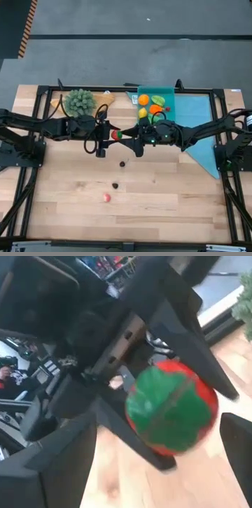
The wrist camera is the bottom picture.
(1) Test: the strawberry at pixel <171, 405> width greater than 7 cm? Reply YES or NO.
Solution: NO
